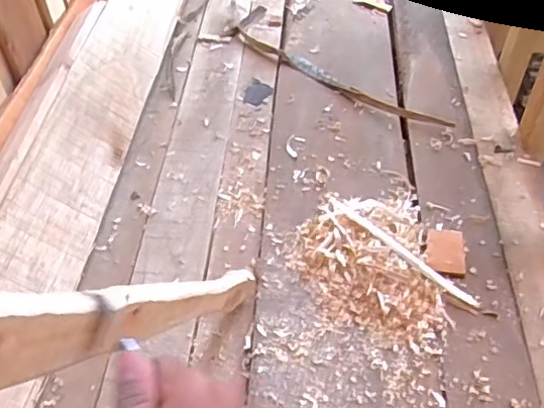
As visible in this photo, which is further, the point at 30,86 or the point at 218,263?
the point at 30,86

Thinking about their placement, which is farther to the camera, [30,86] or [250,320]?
[30,86]

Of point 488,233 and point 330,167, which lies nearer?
point 488,233

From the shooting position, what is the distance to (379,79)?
3.075 ft

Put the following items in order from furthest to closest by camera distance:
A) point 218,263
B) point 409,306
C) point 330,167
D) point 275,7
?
point 275,7
point 330,167
point 218,263
point 409,306

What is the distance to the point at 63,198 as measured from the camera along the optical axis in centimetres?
70.2

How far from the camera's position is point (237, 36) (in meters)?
1.032

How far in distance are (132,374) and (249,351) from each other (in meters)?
0.310

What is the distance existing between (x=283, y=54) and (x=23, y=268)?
57.4cm

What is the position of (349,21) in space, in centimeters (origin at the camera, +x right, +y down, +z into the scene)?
(14.4, -33.8, 105.6)

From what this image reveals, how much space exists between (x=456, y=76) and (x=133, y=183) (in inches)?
21.70

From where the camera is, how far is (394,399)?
1.886 feet

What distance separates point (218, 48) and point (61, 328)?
795mm

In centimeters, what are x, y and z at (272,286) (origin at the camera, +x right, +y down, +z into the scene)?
(0.0, 9.6, 66.7)

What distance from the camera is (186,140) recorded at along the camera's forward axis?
85.0 cm

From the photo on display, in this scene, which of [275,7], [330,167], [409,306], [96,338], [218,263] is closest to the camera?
[96,338]

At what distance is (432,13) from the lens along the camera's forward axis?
1.077 m

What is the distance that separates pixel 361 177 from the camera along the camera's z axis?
78.7 centimetres

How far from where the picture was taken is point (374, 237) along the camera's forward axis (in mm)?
679

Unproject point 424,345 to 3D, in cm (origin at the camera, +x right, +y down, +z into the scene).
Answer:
(16.3, 15.2, 60.9)

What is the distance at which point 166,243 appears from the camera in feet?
2.349

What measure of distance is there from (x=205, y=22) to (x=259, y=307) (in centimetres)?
62.6

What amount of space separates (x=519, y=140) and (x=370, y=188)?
248mm
